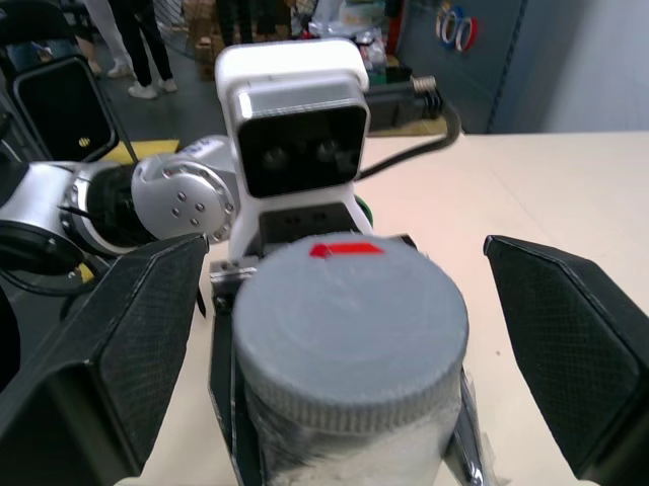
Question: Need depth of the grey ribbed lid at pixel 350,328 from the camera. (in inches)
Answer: 2.7 inches or so.

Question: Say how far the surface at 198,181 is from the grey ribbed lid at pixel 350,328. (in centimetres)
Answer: Roughly 17.7 centimetres.

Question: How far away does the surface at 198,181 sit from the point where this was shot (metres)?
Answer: Its depth is about 0.223 metres.

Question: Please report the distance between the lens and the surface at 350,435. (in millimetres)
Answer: That's 64 millimetres.

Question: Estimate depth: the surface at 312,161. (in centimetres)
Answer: The surface at 312,161 sits about 13.3 centimetres away.

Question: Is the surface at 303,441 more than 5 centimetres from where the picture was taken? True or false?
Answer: true

